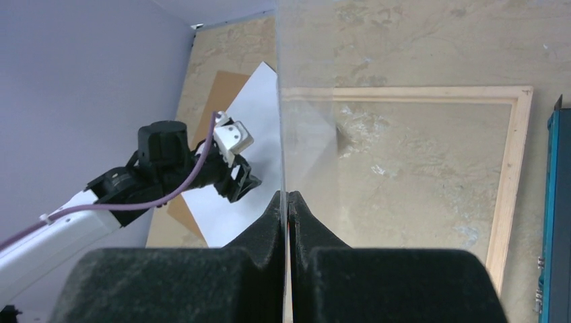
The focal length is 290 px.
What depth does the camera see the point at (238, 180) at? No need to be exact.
Close to 53 centimetres.
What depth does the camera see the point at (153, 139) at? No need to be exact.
Close to 43 centimetres.
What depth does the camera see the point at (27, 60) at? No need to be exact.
Close to 61 centimetres.
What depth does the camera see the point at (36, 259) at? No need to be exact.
Close to 36 centimetres.
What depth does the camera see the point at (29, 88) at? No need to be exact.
Close to 62 centimetres.
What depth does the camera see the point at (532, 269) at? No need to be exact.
Close to 37 centimetres.
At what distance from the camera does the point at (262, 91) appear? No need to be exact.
Somewhere near 67 centimetres.
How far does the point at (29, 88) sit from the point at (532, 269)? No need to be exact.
roughly 95 centimetres
